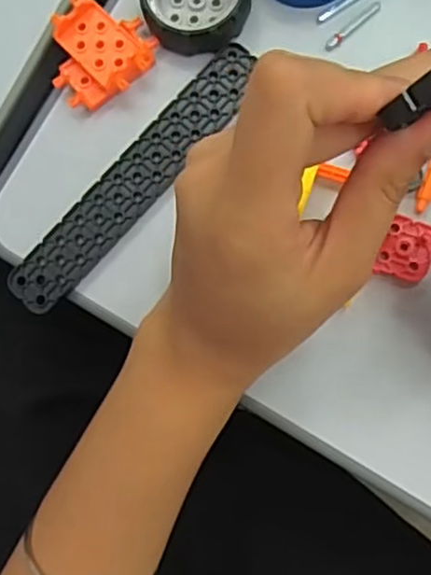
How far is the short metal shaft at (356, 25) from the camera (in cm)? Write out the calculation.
Opposite edges: (325, 50), (380, 2)
True span ≈ 3.3 cm
Span in pixels = √((380 - 325)² + (50 - 2)²) = 73 px
Focal length ≈ 660 px
Depth = focal length × true span / span in pixels = 660 × 3.3 / 73 = 29.8 cm
